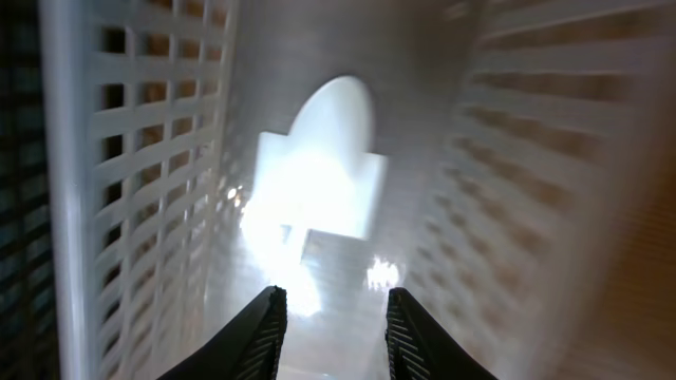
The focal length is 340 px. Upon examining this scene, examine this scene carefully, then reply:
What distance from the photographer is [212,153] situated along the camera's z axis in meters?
0.159

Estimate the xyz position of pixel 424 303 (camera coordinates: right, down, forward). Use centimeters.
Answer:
(5.0, 6.4, 19.0)

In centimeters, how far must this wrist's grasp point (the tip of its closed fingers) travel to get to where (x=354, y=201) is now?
7.9

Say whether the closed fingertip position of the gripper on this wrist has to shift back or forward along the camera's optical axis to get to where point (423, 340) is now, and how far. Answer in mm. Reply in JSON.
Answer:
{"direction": "back", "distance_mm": 31}

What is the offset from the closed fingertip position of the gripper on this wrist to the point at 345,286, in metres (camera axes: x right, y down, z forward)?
(0.006, 0.019, 0.093)

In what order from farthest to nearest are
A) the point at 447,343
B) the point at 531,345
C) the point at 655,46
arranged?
the point at 531,345 → the point at 655,46 → the point at 447,343

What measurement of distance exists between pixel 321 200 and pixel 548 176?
110 mm

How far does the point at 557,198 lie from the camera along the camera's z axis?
6.56 inches

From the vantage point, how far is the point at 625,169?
160 millimetres

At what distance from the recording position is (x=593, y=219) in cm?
16.9

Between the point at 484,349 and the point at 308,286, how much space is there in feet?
0.359

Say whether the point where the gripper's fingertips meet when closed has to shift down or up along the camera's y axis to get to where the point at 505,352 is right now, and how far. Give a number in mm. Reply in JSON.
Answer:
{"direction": "down", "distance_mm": 61}

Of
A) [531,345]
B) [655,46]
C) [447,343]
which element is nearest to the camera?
[447,343]

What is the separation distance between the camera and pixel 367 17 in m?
0.143

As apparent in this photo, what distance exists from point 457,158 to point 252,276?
0.123m

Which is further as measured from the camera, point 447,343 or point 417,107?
point 417,107

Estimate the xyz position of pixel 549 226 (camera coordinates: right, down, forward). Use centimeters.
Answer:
(10.8, 1.9, 17.1)

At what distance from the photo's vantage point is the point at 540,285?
183mm

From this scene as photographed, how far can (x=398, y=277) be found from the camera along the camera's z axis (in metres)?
0.185

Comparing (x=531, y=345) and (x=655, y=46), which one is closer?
(x=655, y=46)

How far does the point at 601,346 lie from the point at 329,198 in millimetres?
179

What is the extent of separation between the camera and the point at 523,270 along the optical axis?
0.180 m

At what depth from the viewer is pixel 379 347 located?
201 millimetres

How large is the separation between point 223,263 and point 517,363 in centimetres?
18.0

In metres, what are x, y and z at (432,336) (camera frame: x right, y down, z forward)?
(0.019, 0.028, 0.066)

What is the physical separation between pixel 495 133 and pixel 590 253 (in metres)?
0.085
